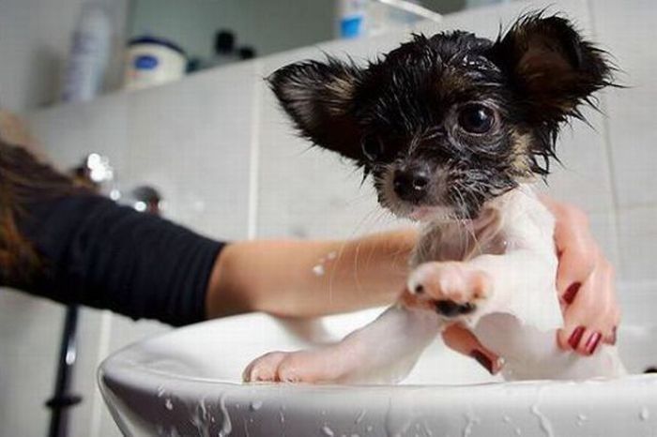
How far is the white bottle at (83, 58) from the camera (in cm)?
93.2
